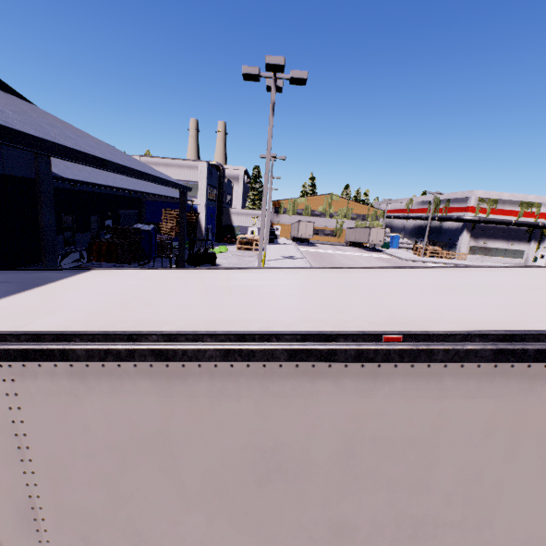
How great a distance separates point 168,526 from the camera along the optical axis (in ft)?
8.05

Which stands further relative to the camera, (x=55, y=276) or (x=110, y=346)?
(x=55, y=276)

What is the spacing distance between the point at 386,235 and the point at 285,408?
7252cm

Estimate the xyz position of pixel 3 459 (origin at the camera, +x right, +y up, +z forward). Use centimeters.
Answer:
(-220, -152, 232)

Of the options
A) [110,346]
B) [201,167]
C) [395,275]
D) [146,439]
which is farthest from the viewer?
[201,167]

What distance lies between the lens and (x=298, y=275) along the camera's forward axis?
4.20 metres

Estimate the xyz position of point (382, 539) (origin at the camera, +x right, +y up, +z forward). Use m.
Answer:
(0.93, -2.27, 2.49)

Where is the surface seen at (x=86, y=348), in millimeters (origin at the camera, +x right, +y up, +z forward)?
(-1368, -557, 2118)

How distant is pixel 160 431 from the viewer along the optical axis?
2273 millimetres

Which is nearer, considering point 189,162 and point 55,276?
point 55,276

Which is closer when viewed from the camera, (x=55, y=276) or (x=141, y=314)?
(x=141, y=314)

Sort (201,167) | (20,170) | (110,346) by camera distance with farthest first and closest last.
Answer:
(201,167) → (20,170) → (110,346)

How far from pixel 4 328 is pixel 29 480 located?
1.29 metres

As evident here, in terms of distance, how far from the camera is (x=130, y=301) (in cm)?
296

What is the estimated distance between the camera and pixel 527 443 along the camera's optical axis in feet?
7.57

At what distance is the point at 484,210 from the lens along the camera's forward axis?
47.8 m

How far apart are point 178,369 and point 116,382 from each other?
0.49 m

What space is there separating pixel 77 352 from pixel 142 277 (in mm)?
2088

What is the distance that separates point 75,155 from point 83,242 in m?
23.4

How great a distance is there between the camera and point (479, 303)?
114 inches

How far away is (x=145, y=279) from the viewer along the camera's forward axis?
399 cm

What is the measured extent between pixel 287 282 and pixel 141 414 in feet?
7.22

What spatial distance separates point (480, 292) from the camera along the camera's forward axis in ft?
10.8
